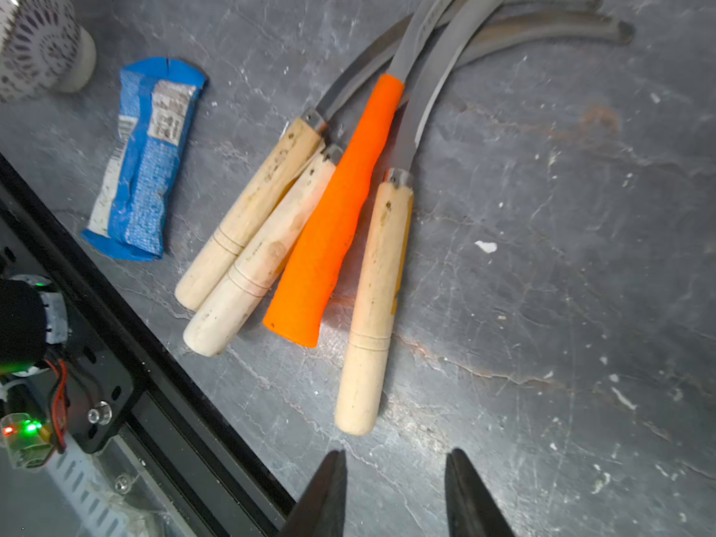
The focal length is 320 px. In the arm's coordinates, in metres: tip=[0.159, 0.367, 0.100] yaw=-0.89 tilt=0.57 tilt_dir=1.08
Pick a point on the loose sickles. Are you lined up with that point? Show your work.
Loose sickles: at (319, 223)
Going straight down, the gripper lands at: (437, 390)
Error right in the picture: about -0.059 m
Error up in the picture: about 0.085 m
Picture right, in the arm's axes = (cos(yaw), sin(yaw)) = (cos(-0.89), sin(-0.89)) = (0.629, -0.777)
Picture up, in the arm's axes = (-sin(yaw), cos(yaw)) = (0.777, 0.629)
Move = error right * picture right + error up * picture up = -0.059 * (0.629, -0.777) + 0.085 * (0.777, 0.629) = (0.029, 0.099) m
New position = tip + move = (0.159, 0.367) + (0.029, 0.099) = (0.188, 0.466) m
Distance to move = sqrt(0.029^2 + 0.099^2) = 0.103 m
Lined up (within 0.02 m)? 0.103 >= 0.02, so no
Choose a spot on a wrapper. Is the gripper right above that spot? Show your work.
Wrapper: at (146, 158)
Going straight down, the gripper lands at: (437, 390)
Error right in the picture: about -0.190 m
Error up in the picture: about 0.135 m
Picture right, in the arm's axes = (cos(yaw), sin(yaw)) = (cos(-0.89), sin(-0.89)) = (0.629, -0.777)
Picture up, in the arm's axes = (-sin(yaw), cos(yaw)) = (0.777, 0.629)
Move = error right * picture right + error up * picture up = -0.190 * (0.629, -0.777) + 0.135 * (0.777, 0.629) = (-0.015, 0.233) m
New position = tip + move = (0.159, 0.367) + (-0.015, 0.233) = (0.144, 0.600) m
Distance to move = sqrt((-0.015)^2 + 0.233^2) = 0.233 m
Lined up (within 0.02 m)? 0.233 >= 0.02, so no
